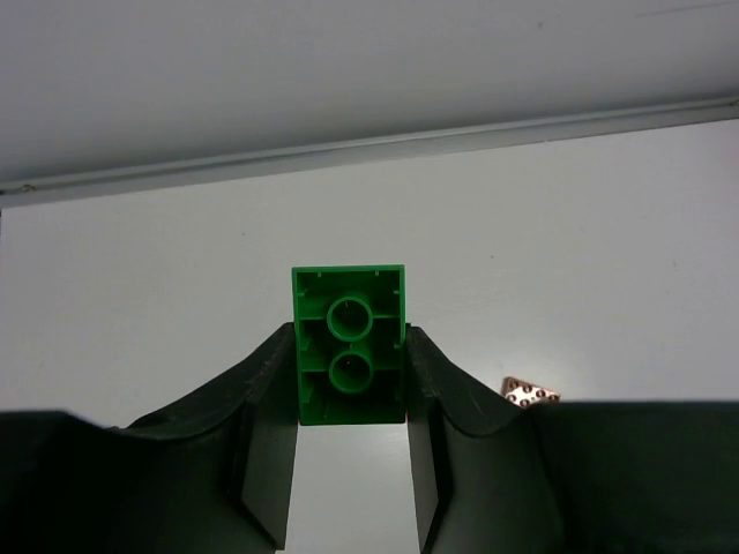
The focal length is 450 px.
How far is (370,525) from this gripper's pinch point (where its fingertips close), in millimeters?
386

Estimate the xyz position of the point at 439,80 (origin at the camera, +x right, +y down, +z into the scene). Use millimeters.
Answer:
(83, -251, 573)

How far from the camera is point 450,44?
522 millimetres

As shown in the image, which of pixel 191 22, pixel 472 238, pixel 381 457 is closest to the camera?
pixel 191 22

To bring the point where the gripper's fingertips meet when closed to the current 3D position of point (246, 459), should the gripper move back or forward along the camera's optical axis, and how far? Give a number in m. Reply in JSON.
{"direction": "back", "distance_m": 0.073}

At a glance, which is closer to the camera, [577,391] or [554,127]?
[577,391]

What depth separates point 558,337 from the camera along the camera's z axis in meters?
0.551

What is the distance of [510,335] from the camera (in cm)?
54.4

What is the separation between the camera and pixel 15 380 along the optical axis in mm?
465

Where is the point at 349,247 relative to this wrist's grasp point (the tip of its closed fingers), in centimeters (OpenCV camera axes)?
(-2.4, -5.5, 41.2)

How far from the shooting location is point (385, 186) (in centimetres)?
59.7

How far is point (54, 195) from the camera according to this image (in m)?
0.548

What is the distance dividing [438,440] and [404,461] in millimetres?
454

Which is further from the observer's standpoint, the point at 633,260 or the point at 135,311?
the point at 633,260

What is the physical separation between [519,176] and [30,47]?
56.3cm

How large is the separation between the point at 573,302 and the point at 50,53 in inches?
24.52

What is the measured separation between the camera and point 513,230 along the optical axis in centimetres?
59.6

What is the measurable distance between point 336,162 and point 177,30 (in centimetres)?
24.4

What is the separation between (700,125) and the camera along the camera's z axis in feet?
2.300

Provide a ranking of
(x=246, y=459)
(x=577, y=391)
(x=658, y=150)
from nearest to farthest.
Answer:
(x=246, y=459), (x=577, y=391), (x=658, y=150)

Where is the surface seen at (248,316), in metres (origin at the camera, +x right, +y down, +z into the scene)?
(-0.143, 0.045, 0.516)

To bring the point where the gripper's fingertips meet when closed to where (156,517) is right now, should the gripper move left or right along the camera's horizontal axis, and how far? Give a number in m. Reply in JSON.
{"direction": "left", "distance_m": 0.019}

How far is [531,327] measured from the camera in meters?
0.551

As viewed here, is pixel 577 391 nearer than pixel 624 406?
No

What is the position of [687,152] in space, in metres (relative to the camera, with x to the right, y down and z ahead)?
(0.475, -0.189, 0.678)

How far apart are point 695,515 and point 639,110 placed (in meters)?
0.841

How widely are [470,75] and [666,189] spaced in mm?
335
